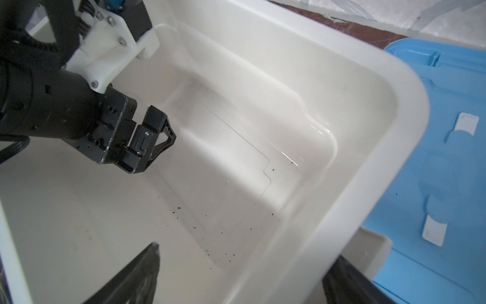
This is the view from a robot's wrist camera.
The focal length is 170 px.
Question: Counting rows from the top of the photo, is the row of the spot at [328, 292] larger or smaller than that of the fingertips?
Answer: larger

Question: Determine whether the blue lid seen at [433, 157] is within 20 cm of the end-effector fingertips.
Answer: no

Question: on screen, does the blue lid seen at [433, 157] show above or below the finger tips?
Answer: above

